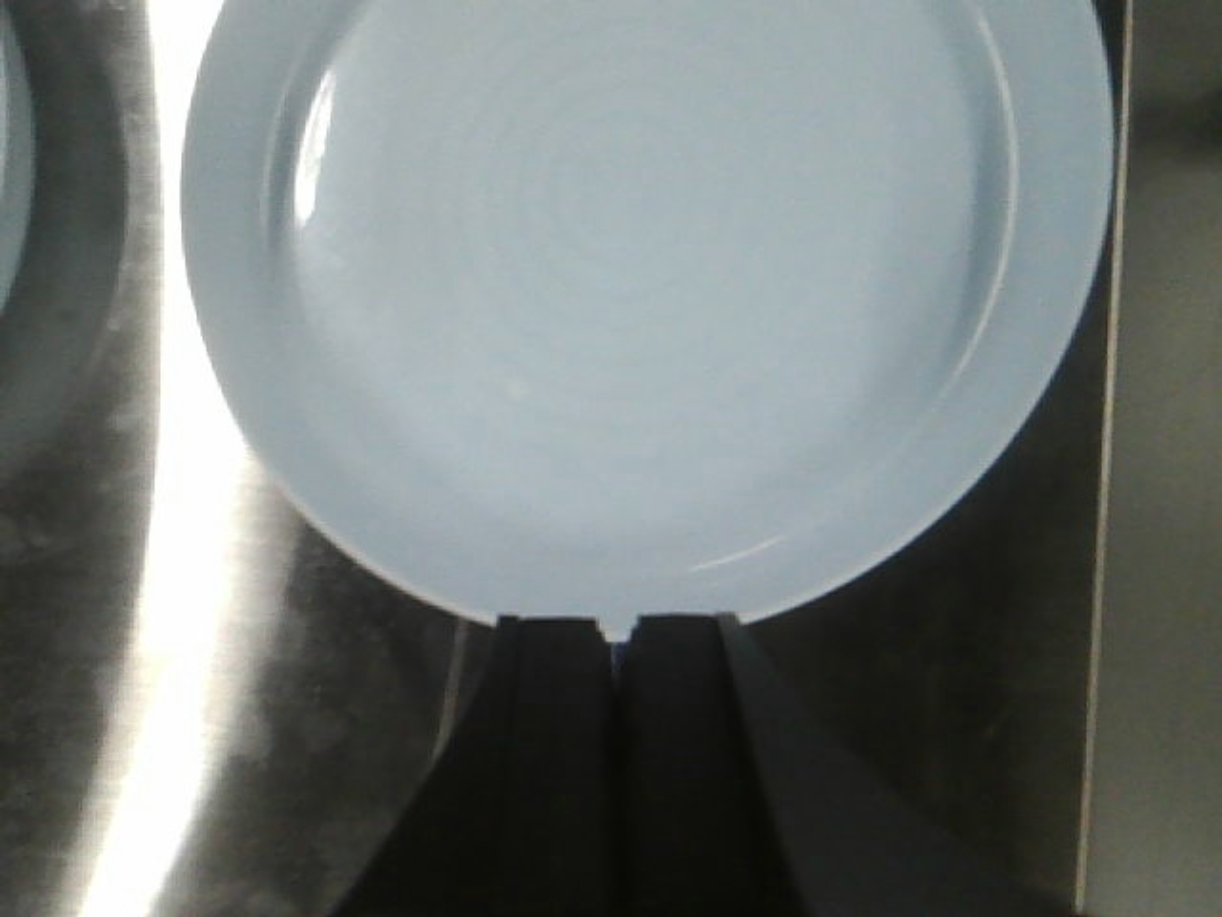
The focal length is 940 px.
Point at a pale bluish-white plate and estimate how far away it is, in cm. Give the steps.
Location: (617, 310)
Edge pixels: (199, 316), (1077, 316)
Size in the image = 1077 - 199 = 878 px
True size ≈ 18.2 cm
Depth = focal length × true size / size in the image = 940 × 18.2 / 878 = 19.5 cm
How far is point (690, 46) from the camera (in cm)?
20.9
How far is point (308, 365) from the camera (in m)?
0.21
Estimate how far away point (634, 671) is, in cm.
9.8
